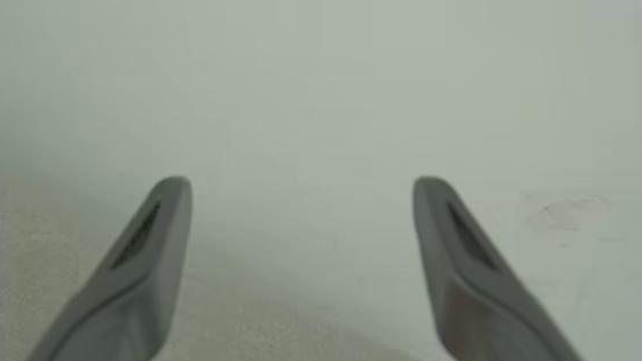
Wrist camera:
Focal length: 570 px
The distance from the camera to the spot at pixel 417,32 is fifty centimetres.
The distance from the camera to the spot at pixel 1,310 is thirty centimetres.
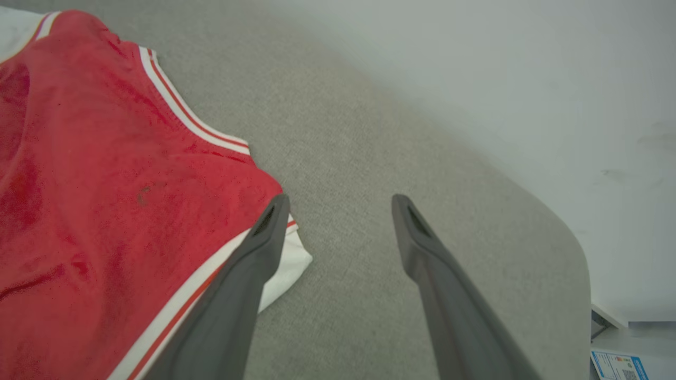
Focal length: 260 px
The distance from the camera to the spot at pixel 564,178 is forty-eight centimetres.
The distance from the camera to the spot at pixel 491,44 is thirty-nine centimetres.
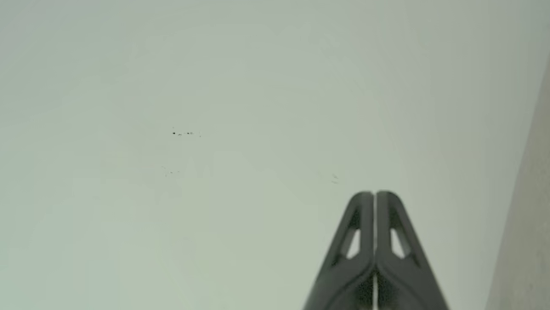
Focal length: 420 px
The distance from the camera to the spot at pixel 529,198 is thirty-five centimetres.
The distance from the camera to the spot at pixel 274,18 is sixty-one centimetres.
